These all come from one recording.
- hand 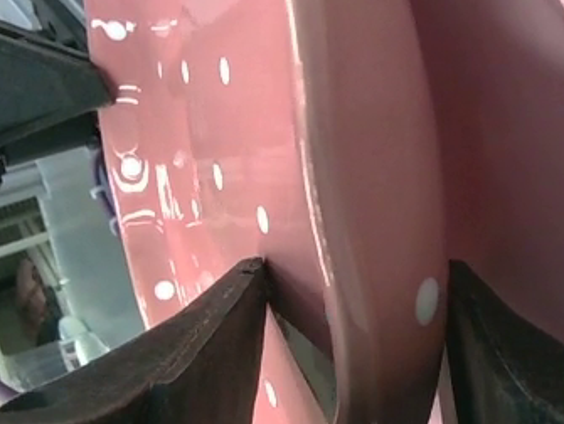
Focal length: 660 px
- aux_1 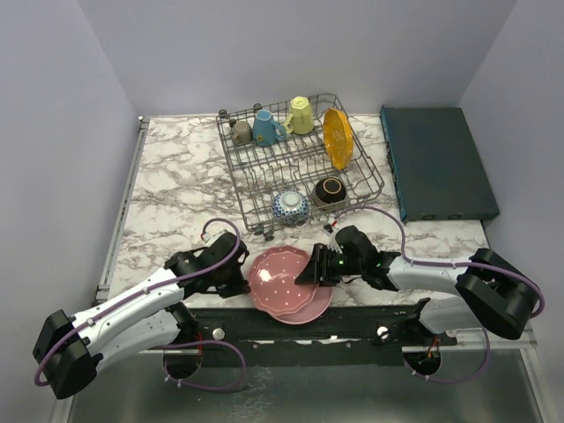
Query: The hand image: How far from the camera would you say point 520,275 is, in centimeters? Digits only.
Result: 14.4
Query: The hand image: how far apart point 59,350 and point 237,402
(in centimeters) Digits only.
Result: 78.9
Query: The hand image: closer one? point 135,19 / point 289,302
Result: point 289,302
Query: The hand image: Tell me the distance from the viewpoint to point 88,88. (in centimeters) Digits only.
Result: 23.8
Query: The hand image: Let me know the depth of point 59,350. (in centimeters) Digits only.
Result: 85.6
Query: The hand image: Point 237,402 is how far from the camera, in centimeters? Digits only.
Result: 12.3
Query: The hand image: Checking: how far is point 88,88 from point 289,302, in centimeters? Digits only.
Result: 12.2
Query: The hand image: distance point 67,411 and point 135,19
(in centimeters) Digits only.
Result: 17.4
